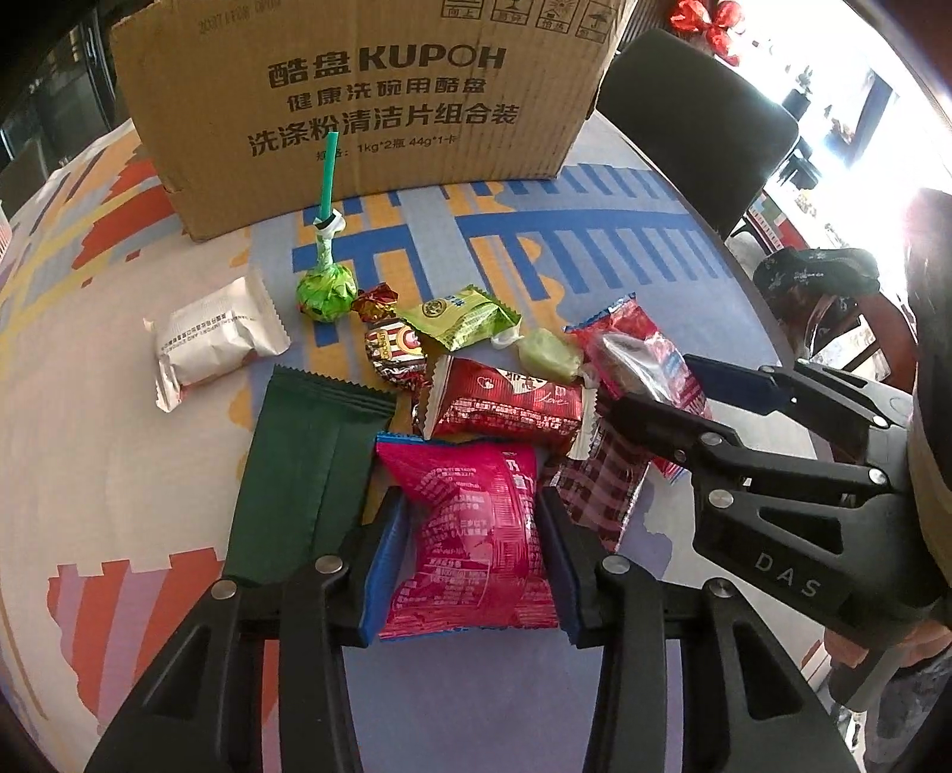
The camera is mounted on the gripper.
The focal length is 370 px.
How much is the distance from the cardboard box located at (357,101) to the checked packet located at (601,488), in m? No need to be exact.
0.19 meters.

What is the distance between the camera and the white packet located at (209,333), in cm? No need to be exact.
11 centimeters.

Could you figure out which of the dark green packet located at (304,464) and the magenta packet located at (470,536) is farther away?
The dark green packet.

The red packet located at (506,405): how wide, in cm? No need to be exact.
2 centimeters.

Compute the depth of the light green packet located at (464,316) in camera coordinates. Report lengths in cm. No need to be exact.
14 centimeters.

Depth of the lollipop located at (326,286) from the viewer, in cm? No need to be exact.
13 centimeters.

